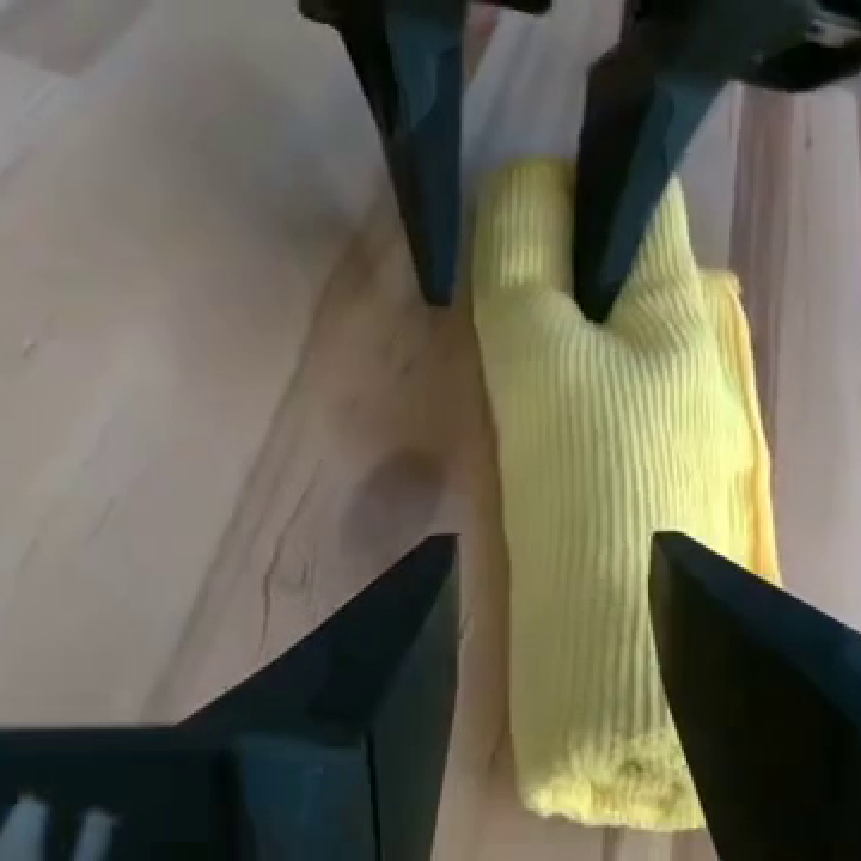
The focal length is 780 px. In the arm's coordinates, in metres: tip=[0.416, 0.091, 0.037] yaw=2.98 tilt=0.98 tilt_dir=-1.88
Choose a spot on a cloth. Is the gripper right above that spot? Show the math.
Cloth: pixel (632, 450)
Spot straight below the gripper: (499, 655)
Offset right in the picture: about 0.023 m
Offset up in the picture: about 0.036 m
Picture right, in the arm's axes = (cos(yaw), sin(yaw)) = (cos(2.98), sin(2.98)) = (-0.987, 0.161)
Picture up, in the arm's axes = (-sin(yaw), cos(yaw)) = (-0.161, -0.987)
Move = offset right * picture right + offset up * picture up = 0.023 * (-0.987, 0.161) + 0.036 * (-0.161, -0.987) = (-0.028, -0.032) m
New position = tip + move = (0.416, 0.091) + (-0.028, -0.032) = (0.388, 0.059) m
Distance to move = sqrt((-0.028)^2 + (-0.032)^2) = 0.043 m
Lined up (within 0.02 m)? 0.043 >= 0.02, so no
